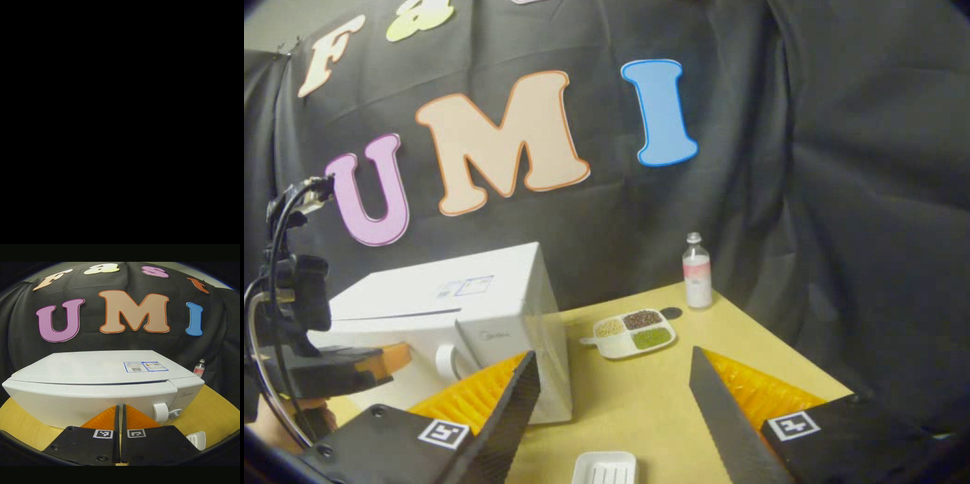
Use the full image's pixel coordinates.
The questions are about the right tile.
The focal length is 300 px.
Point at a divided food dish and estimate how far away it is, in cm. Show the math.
Position in the image: (634, 332)
Edges: (591, 344), (672, 324)
Size in the image = sqrt((672 - 591)**2 + (344 - 324)**2) = 83 px
Real size ~ 17.0 cm
Distance from the camera = focal length * real size / size in the image = 300 * 17.0 / 83 = 61.4 cm
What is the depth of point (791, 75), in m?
0.652
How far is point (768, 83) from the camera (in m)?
0.676
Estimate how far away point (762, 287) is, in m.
0.863
